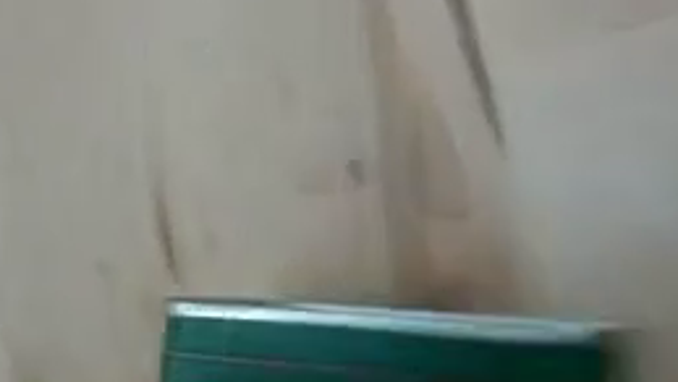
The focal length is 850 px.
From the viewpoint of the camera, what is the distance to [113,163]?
0.138 meters

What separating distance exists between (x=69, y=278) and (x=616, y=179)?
0.287ft

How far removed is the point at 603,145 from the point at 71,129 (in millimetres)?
84

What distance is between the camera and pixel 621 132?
0.131 m

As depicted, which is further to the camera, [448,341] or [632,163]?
[632,163]

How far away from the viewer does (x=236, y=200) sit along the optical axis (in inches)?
5.33

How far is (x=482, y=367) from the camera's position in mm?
96

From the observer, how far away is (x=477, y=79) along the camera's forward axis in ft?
0.440

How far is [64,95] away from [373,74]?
1.95 inches

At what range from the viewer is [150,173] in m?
0.137

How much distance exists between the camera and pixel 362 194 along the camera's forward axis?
13.4 centimetres

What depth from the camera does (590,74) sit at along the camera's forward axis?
132mm

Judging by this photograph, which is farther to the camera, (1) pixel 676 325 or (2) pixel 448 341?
(1) pixel 676 325

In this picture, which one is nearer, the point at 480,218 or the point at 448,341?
the point at 448,341

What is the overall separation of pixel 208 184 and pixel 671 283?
0.073 m

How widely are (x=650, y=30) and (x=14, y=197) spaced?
10.3cm

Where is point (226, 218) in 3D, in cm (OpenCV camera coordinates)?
(-1.8, 0.5, 13.5)

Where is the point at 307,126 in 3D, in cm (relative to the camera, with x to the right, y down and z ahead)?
(-0.5, -1.0, 13.6)

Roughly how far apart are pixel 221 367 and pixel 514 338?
0.117 ft

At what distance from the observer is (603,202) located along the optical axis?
130mm

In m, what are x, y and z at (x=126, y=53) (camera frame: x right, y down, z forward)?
(-0.034, -0.021, 0.140)
